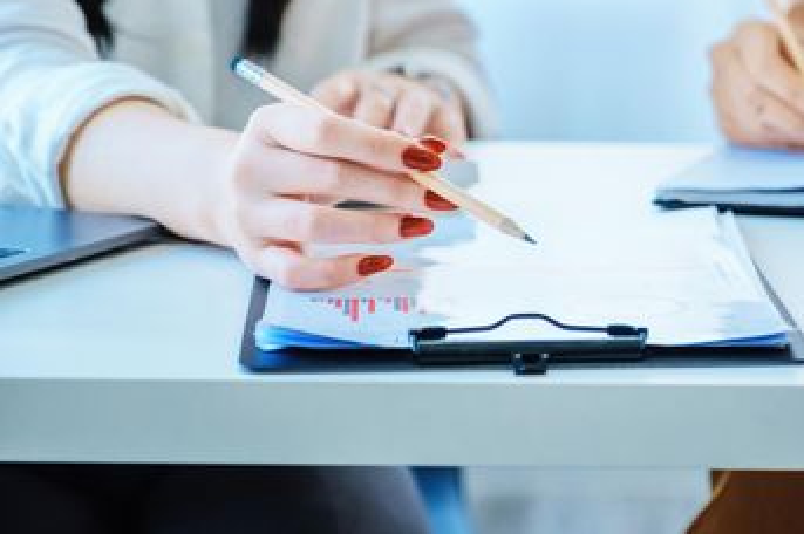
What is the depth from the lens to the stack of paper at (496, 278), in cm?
133.4
